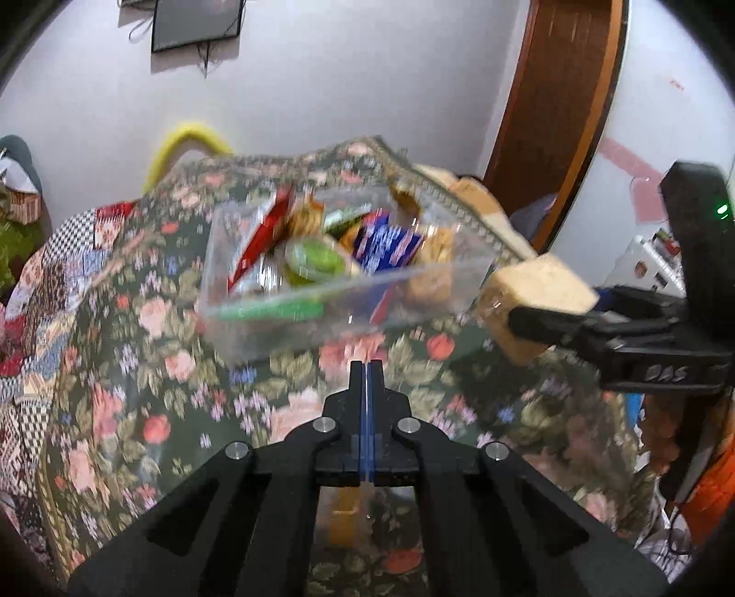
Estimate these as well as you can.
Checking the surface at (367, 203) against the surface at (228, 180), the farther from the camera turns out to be the surface at (228, 180).
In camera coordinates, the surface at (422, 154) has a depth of 1.7 m.
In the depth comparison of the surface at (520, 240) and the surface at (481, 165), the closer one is the surface at (520, 240).
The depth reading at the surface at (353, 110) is 1.3 m.
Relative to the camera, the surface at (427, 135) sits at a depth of 1.6 m.
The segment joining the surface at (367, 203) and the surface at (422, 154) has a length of 1.7 m.
